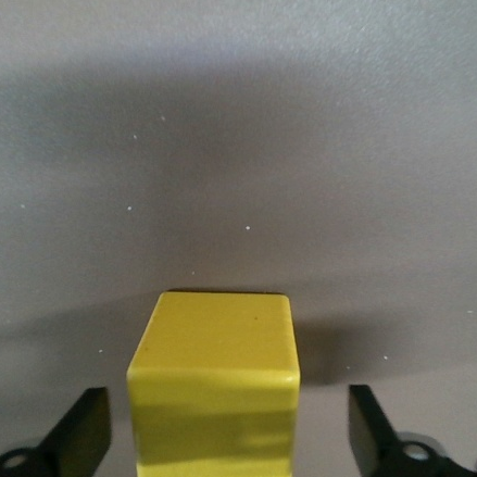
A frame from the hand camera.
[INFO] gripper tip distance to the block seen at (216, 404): 3 cm
